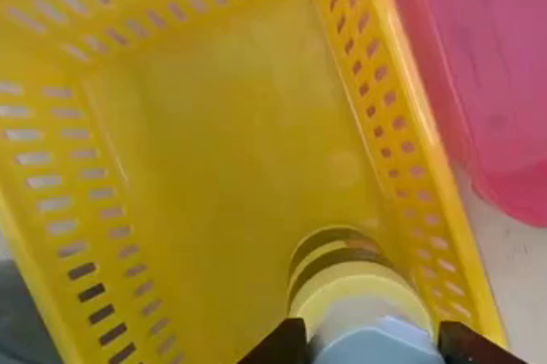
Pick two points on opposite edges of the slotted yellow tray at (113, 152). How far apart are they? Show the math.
True span ≈ 11.3 cm
Edges: (5, 234), (424, 95)
Span in pixels = √((424 − 5)² + (234 − 95)²) = 441 px
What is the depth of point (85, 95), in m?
0.183
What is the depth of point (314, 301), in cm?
11.3
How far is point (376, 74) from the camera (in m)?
0.145
